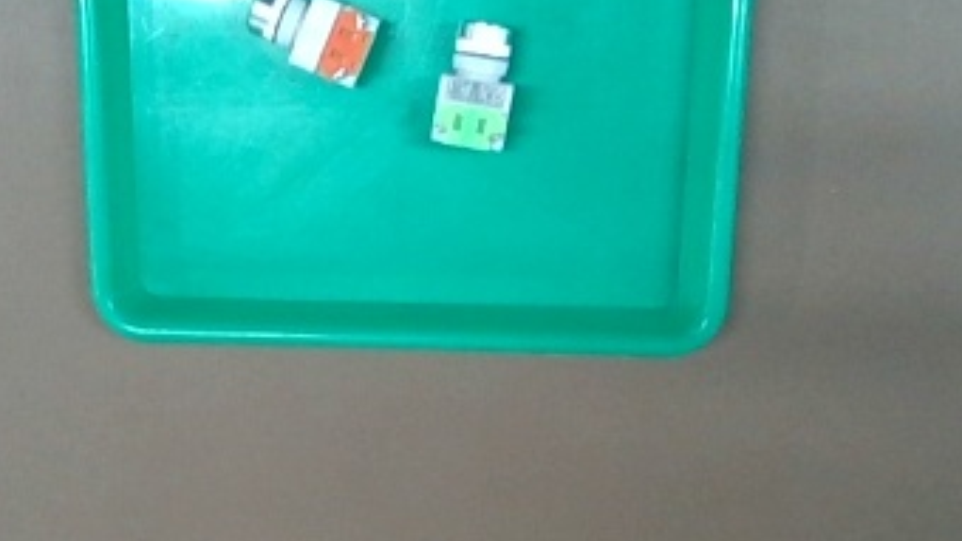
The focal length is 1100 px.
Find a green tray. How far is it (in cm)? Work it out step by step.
Position in the image: (273, 205)
Endpoints: (86, 97), (742, 97)
Size in pixels = 742 - 86 = 656 px
Actual size ≈ 33.4 cm
Distance = focal length × actual size / size in pixels = 1100 × 33.4 / 656 = 56.0 cm
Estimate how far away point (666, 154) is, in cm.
57.4
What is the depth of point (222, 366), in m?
0.623
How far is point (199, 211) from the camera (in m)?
0.604
